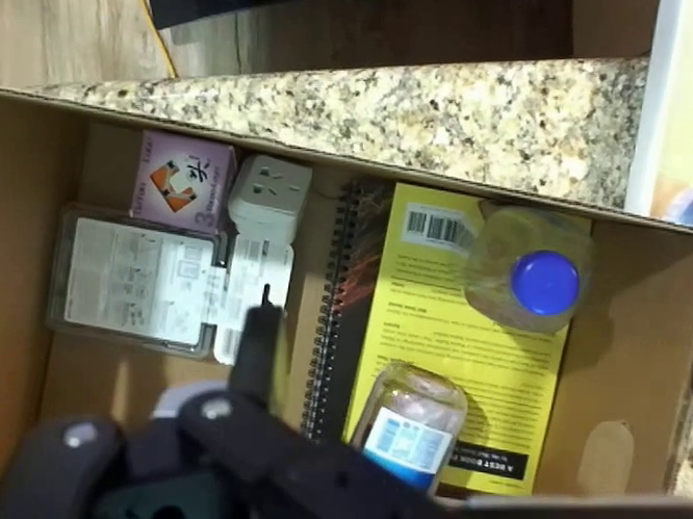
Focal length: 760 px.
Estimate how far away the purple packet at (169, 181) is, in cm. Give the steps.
Real size ≈ 6.3 cm
Opposite edges: (135, 175), (227, 193)
Size in pixels = sqrt((227 - 135)^2 + (193 - 175)^2) = 94 px
Depth = focal length * real size / size in pixels = 760 * 6.3 / 94 = 50.9 cm
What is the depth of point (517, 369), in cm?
54.2
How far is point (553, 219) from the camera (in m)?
0.385
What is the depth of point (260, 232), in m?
0.538
